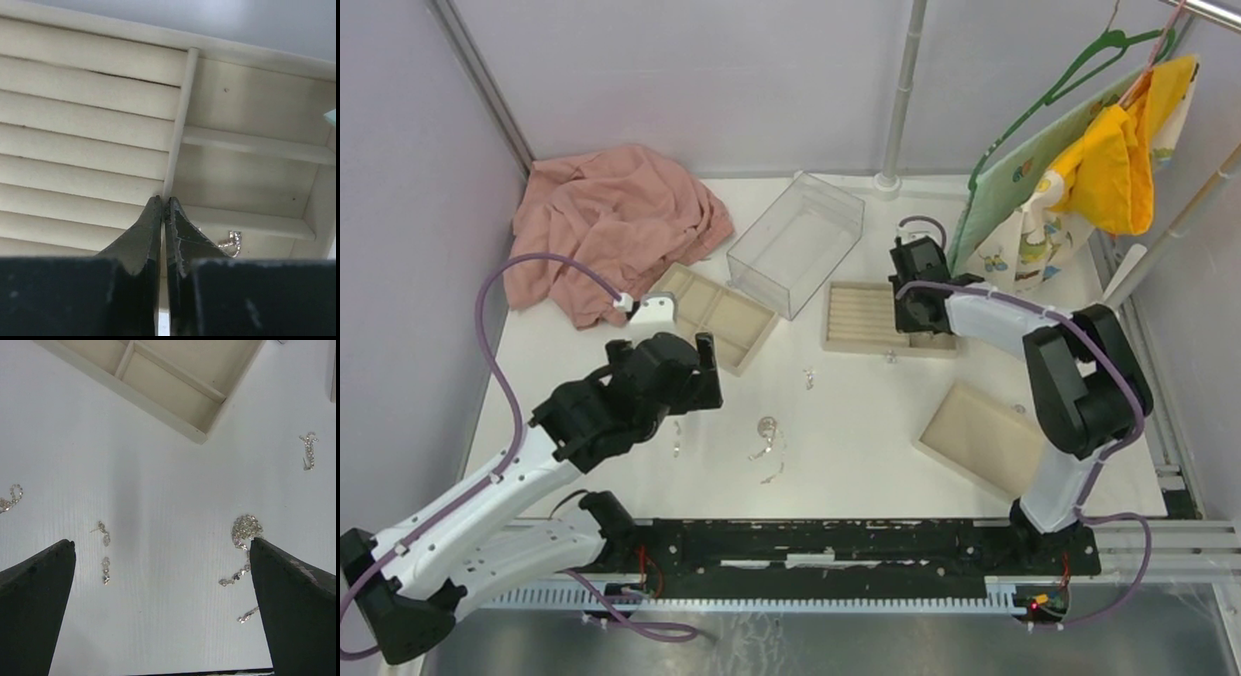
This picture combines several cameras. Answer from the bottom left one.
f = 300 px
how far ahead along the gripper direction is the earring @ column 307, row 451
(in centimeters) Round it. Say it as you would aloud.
Seventeen centimetres.
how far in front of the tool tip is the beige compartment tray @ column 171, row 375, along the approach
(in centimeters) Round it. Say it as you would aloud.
Twenty-two centimetres.
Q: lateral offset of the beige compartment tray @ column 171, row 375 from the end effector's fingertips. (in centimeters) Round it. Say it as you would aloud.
Right by one centimetre.
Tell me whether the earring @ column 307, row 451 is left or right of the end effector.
Right.
